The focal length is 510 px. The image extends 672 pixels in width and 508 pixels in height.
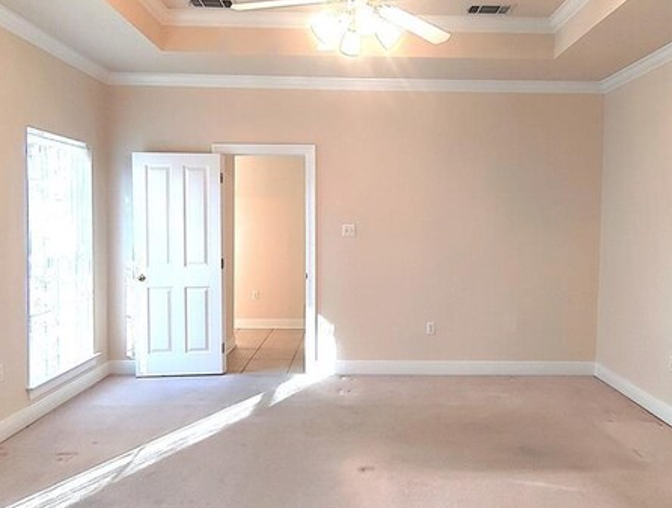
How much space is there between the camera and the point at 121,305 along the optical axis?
4890 millimetres

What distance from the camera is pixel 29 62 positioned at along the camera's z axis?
3.63 meters

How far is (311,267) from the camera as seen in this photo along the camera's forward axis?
475 centimetres

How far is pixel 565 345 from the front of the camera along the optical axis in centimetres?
466

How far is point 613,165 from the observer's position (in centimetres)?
433

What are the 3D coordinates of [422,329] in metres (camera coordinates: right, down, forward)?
(0.82, 0.70, 4.74)

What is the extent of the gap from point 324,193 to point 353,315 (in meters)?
1.16

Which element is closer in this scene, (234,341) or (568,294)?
(568,294)

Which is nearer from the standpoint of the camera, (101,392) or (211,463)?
(211,463)

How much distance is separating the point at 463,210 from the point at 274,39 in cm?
220

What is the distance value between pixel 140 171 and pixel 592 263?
13.9ft

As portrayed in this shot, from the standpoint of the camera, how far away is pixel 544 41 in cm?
380

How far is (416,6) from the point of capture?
359cm

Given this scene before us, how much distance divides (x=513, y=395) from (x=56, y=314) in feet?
12.2

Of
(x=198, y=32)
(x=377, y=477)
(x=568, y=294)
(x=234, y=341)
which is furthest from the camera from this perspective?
(x=234, y=341)

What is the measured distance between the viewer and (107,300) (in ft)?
16.0

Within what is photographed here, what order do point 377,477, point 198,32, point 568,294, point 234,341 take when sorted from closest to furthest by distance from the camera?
point 377,477, point 198,32, point 568,294, point 234,341

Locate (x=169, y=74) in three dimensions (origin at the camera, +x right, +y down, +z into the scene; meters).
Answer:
(-1.48, -1.61, 4.62)

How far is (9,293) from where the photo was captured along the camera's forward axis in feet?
11.4

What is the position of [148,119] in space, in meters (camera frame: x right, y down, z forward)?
(-1.70, -1.23, 4.73)

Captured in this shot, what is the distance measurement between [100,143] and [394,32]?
10.3 feet

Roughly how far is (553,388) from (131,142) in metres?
4.35
